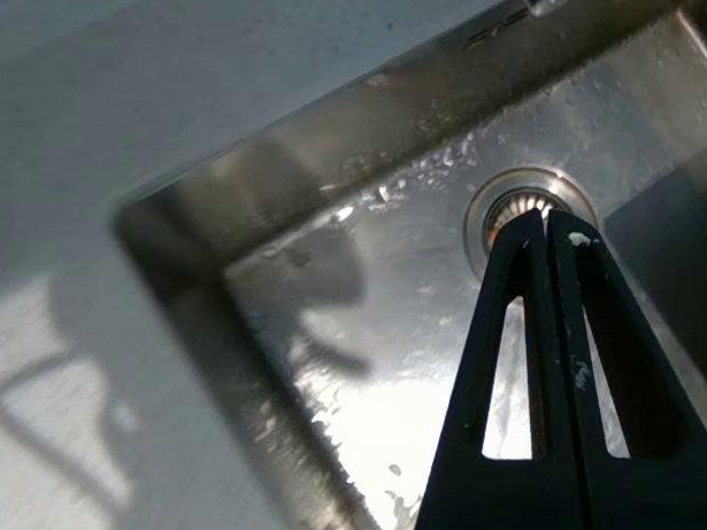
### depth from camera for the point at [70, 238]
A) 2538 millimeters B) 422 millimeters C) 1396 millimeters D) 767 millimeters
B) 422 millimeters

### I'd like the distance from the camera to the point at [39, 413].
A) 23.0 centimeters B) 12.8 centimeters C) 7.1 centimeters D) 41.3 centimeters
D) 41.3 centimeters

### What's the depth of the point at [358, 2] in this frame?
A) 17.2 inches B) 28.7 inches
A) 17.2 inches

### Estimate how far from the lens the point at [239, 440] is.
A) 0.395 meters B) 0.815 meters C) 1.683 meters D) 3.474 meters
A) 0.395 meters

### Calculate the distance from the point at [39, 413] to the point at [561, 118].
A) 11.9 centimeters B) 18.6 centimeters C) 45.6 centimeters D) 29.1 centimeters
C) 45.6 centimeters

